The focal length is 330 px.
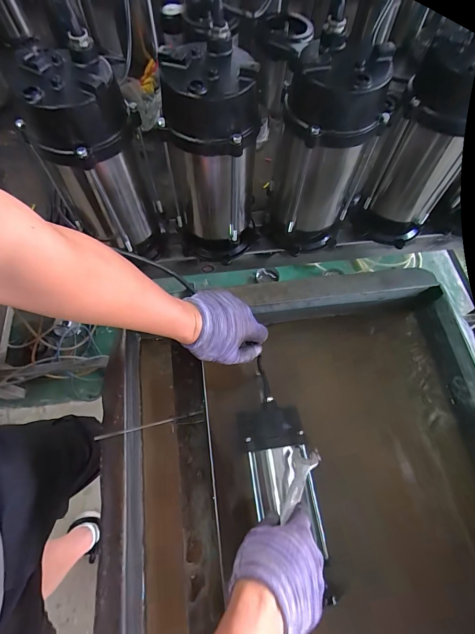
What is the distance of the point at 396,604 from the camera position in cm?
47.0

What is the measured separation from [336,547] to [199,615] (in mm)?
245

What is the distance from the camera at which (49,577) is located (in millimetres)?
749

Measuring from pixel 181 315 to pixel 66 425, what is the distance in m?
0.410

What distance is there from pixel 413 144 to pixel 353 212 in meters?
0.178

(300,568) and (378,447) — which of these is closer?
(300,568)

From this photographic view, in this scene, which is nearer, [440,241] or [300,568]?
[300,568]

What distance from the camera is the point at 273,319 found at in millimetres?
624

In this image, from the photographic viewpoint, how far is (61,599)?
1034 mm

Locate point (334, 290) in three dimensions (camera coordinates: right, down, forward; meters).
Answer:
(0.172, -0.048, 0.578)

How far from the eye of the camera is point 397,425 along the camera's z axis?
22.58 inches

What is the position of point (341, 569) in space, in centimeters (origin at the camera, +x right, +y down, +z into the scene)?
(16.2, 39.2, 50.6)

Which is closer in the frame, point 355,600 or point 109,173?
point 109,173

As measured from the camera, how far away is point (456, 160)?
471 millimetres

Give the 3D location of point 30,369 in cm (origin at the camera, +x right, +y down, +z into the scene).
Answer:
(-73.7, 18.7, 115.7)

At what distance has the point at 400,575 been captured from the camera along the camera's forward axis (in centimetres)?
48.5

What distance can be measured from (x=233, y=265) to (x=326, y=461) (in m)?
0.394

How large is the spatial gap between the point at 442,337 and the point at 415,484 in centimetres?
26.0

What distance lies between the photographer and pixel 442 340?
1.958 ft

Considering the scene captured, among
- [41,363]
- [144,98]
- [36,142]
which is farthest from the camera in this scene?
[41,363]

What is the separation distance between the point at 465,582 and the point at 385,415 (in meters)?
0.239

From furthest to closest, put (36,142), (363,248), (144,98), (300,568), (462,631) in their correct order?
(144,98)
(363,248)
(462,631)
(36,142)
(300,568)

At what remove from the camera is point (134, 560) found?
43.9 cm
